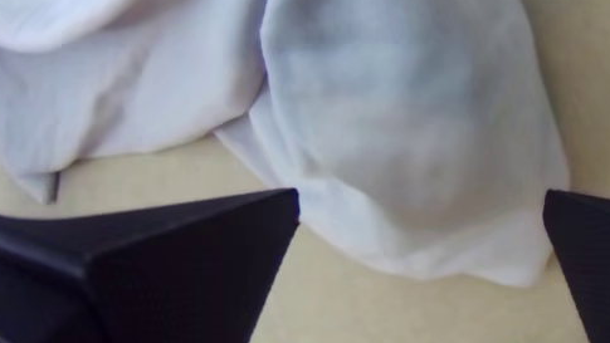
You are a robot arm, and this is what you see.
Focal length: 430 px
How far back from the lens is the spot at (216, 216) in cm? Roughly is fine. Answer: 8 cm
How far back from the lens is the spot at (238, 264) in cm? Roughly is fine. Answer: 9 cm
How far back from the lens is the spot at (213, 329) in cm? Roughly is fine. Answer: 8 cm
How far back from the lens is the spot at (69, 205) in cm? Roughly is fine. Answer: 31 cm
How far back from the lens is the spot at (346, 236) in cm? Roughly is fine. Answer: 16 cm
